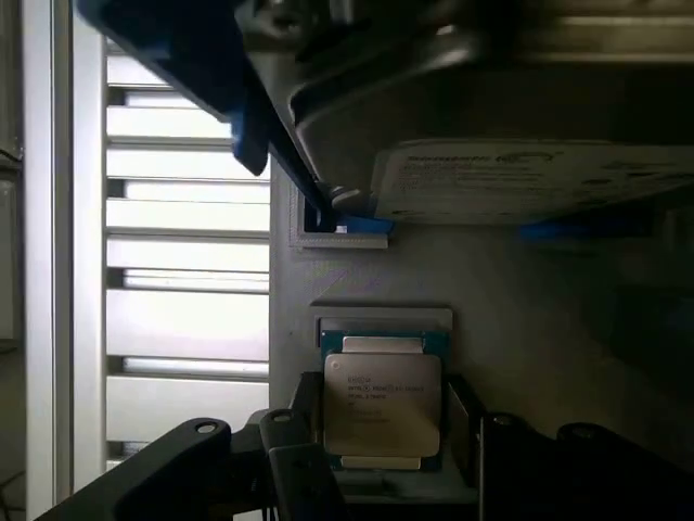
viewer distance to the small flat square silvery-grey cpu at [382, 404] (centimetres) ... 14.3
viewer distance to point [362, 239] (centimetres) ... 14.1
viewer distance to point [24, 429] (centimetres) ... 19.5
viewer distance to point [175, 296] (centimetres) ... 19.0
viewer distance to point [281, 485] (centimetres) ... 7.4
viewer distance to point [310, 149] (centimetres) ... 6.2
